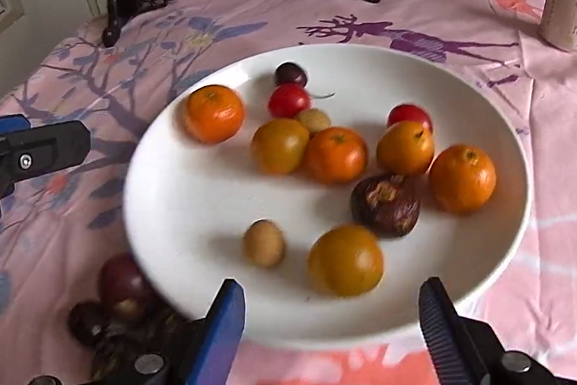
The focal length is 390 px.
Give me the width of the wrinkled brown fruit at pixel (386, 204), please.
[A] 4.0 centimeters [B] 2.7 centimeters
A

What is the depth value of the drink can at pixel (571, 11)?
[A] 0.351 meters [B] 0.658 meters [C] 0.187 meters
A

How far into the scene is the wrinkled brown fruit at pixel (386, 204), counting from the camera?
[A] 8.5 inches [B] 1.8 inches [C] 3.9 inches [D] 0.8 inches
A

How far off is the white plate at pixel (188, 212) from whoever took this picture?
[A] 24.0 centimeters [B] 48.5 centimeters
A

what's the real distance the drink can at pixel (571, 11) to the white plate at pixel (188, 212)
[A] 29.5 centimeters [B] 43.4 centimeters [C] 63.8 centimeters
B

